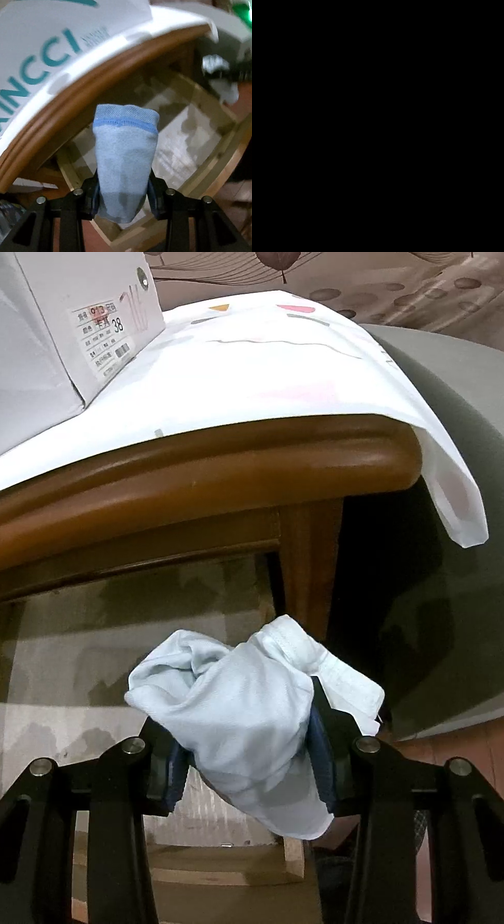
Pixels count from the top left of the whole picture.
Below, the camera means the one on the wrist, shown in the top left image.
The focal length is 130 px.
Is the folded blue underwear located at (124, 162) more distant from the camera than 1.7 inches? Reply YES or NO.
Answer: YES
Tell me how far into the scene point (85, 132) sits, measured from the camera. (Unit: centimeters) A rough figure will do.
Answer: about 34 centimeters
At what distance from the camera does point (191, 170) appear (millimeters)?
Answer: about 240 millimeters
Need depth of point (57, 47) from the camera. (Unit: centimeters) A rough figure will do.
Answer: about 10 centimeters
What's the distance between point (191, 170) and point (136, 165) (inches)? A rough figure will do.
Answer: about 8 inches
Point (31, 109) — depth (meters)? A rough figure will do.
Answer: about 0.10 meters
